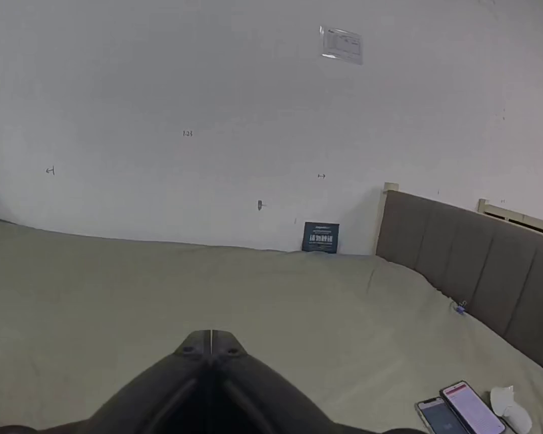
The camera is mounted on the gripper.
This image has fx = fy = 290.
The scene depth at pixel <269, 226> is 130cm.
Of pixel <268, 22> and pixel <119, 405>, nearest the camera position is pixel <119, 405>.
The real-world distance between pixel <108, 171> and pixel <318, 277> is approximately 96cm.
